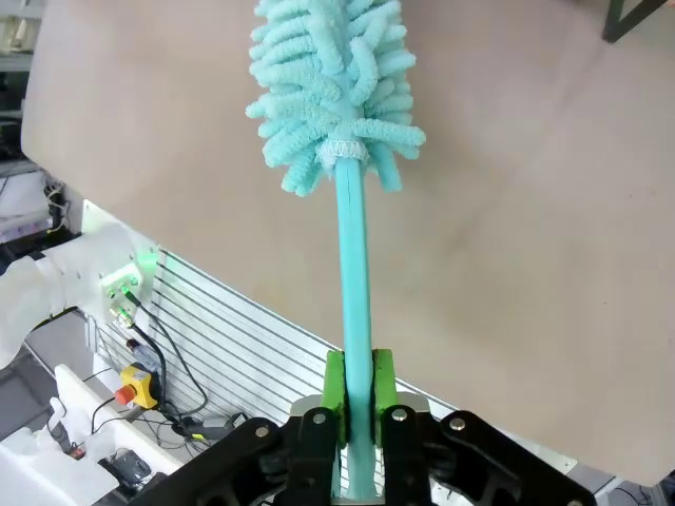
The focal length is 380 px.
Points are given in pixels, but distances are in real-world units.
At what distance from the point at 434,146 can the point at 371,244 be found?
0.358ft

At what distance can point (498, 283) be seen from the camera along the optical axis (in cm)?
32.2

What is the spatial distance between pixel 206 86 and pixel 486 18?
11.79 inches

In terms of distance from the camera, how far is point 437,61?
28.8 cm

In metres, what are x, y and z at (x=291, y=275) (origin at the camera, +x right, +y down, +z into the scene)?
(-0.038, 0.013, 0.414)

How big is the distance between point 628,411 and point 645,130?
0.28 m

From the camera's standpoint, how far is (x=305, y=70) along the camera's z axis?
12.1cm

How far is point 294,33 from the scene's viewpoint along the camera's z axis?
4.82 inches

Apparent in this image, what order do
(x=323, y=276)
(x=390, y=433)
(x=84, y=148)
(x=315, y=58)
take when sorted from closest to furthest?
(x=390, y=433) < (x=315, y=58) < (x=323, y=276) < (x=84, y=148)

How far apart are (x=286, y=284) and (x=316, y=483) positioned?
1.139ft

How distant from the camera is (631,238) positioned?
257mm

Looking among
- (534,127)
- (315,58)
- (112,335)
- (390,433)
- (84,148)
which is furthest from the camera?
(112,335)

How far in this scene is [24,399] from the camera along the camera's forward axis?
7.171ft

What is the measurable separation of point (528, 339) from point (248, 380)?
0.49m

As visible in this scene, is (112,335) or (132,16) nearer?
(132,16)

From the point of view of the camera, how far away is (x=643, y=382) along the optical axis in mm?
277

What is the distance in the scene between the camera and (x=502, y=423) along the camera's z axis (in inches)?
14.09

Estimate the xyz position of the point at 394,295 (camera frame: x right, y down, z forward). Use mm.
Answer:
(66, 31, 369)

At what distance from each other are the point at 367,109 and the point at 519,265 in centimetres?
24.5

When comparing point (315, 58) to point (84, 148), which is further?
point (84, 148)

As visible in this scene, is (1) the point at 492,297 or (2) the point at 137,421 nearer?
(1) the point at 492,297

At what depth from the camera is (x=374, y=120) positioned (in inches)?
4.80

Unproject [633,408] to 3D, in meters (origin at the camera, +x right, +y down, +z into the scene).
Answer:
(0.319, 0.150, 0.288)
